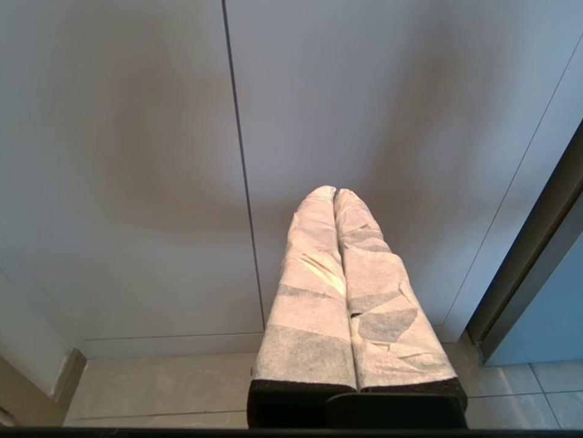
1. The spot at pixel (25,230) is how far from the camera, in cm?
About 71.3 cm
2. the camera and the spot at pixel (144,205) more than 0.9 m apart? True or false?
False
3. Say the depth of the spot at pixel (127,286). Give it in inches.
About 33.8 in
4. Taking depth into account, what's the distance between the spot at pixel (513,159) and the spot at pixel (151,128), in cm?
About 58.9 cm
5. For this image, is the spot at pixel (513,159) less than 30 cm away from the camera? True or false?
False
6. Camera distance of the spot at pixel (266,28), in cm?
About 49.5 cm
